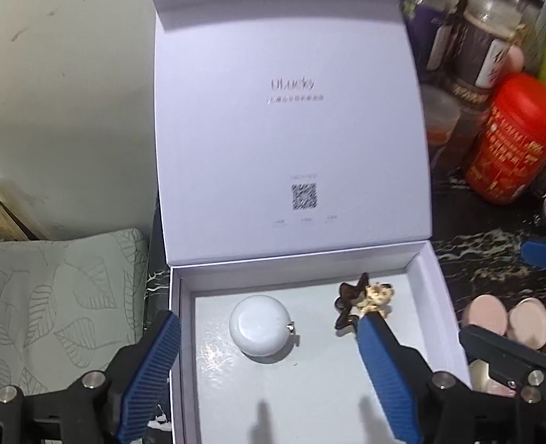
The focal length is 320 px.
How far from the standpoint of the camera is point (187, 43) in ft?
0.766

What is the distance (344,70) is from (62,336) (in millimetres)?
664

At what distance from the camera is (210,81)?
0.777 ft

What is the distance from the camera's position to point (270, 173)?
24.6cm

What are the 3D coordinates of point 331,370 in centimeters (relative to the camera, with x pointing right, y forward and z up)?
(5.1, 25.7, -12.8)

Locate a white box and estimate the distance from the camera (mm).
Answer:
(189, 416), 219 mm

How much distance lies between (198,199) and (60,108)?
0.358 metres

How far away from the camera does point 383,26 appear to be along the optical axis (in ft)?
0.788

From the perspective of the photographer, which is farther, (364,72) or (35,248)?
(35,248)

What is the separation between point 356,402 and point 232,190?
207mm

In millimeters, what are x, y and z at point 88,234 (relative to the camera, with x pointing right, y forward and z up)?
(-451, 698, -30)

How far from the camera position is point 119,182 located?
562 mm

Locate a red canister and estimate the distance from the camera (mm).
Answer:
(517, 138), 269 mm

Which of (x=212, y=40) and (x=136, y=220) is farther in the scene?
(x=136, y=220)

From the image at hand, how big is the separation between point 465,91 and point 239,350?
13.82 inches

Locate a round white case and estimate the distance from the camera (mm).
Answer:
(260, 325), 243 mm

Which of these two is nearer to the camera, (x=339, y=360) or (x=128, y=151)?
(x=339, y=360)

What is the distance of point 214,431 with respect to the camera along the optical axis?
226mm

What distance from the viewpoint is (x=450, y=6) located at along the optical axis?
0.716 feet

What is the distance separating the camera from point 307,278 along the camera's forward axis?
0.292 metres
